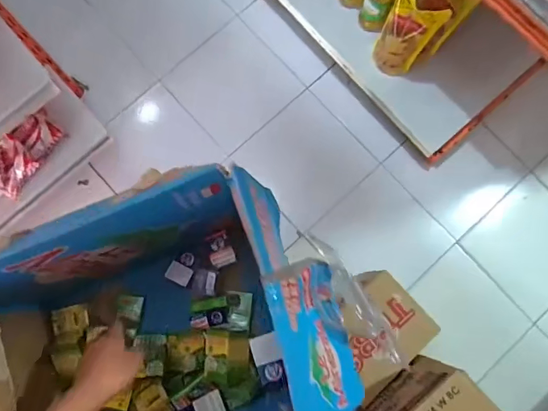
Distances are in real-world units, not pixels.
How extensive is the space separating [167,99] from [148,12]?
0.27 meters

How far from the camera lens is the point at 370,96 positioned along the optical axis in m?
1.17

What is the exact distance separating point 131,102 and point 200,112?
208 mm

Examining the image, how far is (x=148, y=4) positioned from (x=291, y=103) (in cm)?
52.0

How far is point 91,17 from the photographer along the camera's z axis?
1.26m

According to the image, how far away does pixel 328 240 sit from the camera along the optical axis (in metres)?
1.23

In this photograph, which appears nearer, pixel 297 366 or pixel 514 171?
pixel 297 366

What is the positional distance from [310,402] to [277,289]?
0.10 m

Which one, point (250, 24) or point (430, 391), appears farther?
point (250, 24)

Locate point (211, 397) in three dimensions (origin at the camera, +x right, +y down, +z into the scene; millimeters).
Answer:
(-90, 277, 583)

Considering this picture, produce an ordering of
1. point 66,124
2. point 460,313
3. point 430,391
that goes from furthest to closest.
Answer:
point 460,313, point 66,124, point 430,391

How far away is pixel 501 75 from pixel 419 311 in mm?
763

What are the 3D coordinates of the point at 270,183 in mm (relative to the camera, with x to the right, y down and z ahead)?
(-11, -63, 1257)

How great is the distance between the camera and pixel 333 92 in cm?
121.3

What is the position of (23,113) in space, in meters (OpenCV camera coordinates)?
(-0.450, -0.163, 0.754)

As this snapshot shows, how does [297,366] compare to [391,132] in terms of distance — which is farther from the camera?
[391,132]

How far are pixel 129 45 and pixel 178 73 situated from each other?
174mm

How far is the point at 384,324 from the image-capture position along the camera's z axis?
0.91 m

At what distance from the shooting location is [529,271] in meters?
1.22

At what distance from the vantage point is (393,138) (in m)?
1.18

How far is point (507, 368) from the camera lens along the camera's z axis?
1062 millimetres

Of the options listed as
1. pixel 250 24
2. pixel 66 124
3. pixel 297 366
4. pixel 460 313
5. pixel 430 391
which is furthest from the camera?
pixel 250 24

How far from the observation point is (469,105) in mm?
1325
